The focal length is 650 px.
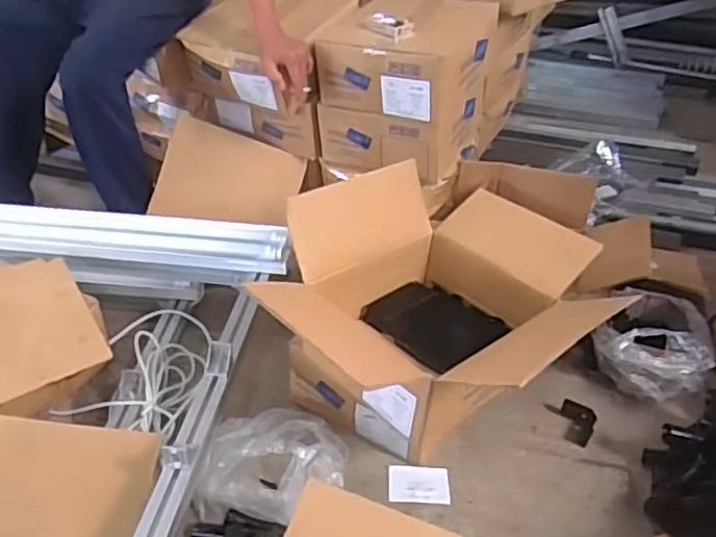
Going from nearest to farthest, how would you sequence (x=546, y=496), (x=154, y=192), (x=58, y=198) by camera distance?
(x=546, y=496), (x=154, y=192), (x=58, y=198)

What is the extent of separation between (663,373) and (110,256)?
42.61 inches

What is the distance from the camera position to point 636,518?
98.5 cm

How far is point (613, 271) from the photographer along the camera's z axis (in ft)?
4.090

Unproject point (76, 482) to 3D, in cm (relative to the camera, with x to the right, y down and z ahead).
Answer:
(-39.1, 29.7, 89.8)

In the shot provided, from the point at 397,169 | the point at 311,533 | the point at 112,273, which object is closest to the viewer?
the point at 311,533

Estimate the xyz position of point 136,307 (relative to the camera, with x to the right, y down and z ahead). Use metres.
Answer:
(-0.453, 0.080, 1.325)

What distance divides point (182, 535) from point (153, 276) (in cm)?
55.2

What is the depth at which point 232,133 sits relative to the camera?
1.478 metres

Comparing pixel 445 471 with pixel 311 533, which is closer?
pixel 311 533

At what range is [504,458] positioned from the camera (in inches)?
42.74

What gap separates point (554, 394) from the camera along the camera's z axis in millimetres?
1174

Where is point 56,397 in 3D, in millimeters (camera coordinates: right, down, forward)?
(-522, 223, 1119)

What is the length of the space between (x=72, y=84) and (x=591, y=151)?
1.300 metres

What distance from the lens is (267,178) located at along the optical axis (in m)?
1.496

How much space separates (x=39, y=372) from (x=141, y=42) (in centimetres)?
74.3

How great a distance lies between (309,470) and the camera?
92.3cm

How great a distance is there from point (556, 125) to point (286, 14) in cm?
130.2

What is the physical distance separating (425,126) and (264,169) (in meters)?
0.409

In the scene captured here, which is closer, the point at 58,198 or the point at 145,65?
the point at 145,65

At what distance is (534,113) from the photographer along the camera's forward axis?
2.481m

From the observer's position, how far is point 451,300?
3.850ft

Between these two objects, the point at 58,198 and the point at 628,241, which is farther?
the point at 58,198
